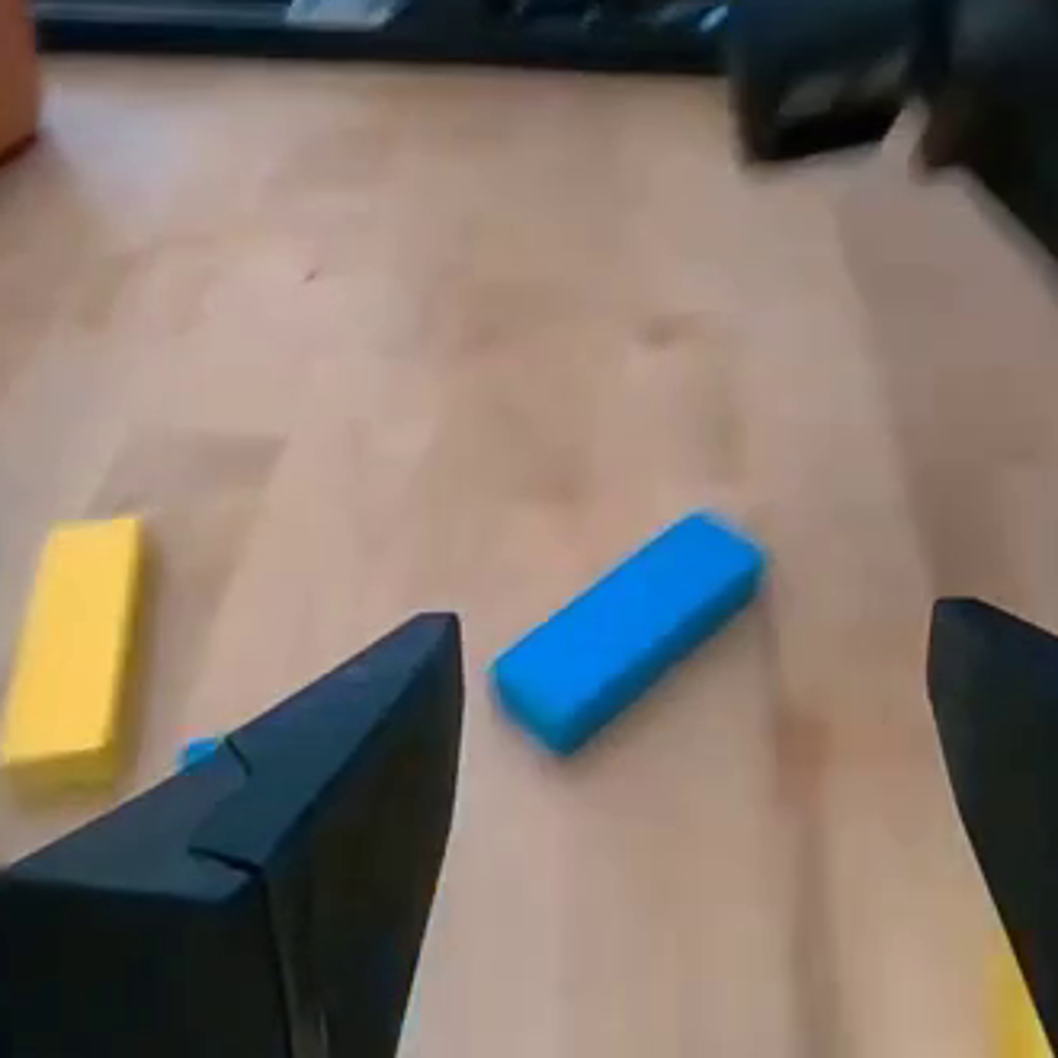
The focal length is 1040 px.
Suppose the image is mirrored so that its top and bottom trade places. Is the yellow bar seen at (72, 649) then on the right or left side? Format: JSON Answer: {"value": "left"}
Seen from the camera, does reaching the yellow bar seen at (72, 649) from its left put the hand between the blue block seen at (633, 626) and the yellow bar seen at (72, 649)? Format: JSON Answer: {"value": "no"}
